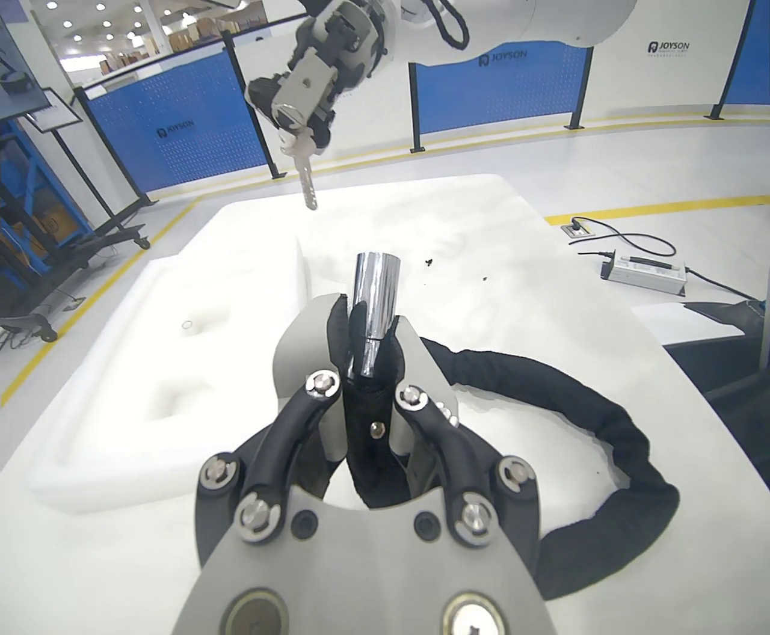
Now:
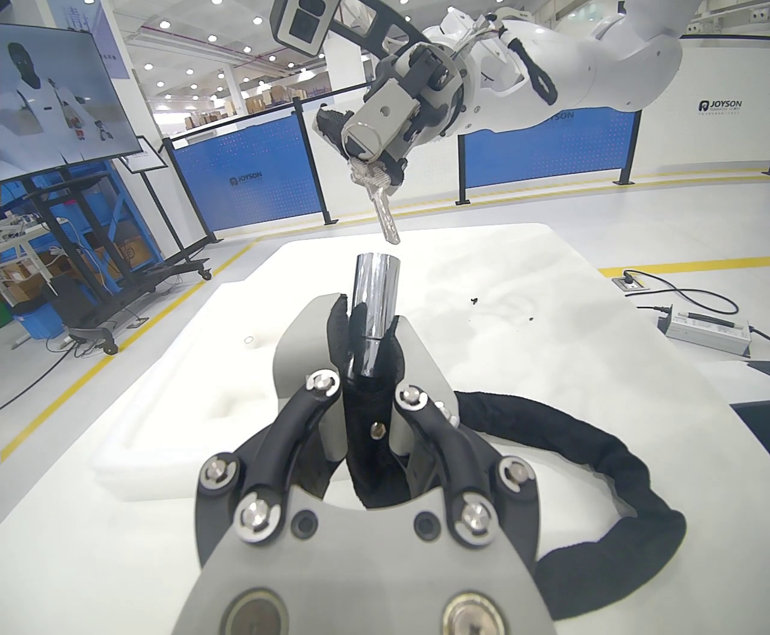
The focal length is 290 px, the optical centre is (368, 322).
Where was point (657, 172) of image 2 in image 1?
[606, 116]
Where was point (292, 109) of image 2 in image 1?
[223, 45]
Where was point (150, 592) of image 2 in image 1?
[114, 605]
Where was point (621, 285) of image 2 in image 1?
[569, 232]
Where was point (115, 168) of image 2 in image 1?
[22, 129]
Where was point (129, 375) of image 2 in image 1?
[74, 362]
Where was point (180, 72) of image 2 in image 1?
[90, 8]
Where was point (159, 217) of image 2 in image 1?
[80, 181]
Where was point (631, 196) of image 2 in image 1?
[581, 141]
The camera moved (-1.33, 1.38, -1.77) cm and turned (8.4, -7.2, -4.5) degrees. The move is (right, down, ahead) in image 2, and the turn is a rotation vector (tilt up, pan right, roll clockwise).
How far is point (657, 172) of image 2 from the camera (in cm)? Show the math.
Match in image 1: (606, 116)
Lens distortion: too large to triangulate
Depth by eye ~ 249.3 cm
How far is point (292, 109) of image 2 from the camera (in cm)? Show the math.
Match in image 1: (223, 45)
Lens distortion: too large to triangulate
Depth by eye ~ 261.7 cm
